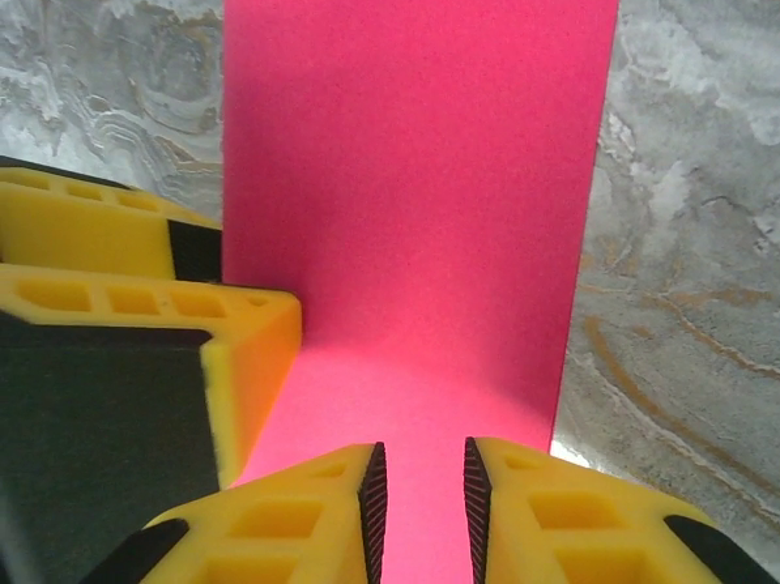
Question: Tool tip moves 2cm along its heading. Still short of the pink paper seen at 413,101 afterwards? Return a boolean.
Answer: True

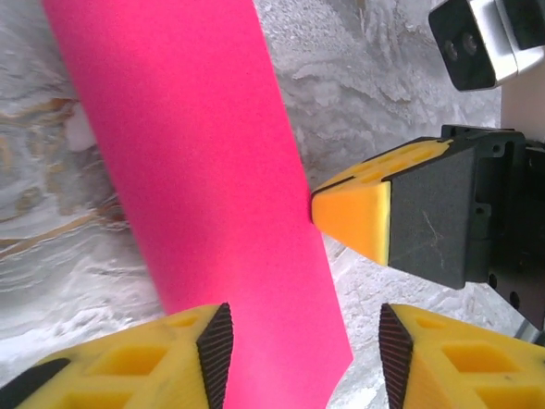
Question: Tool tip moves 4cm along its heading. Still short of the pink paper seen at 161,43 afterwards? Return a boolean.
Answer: True

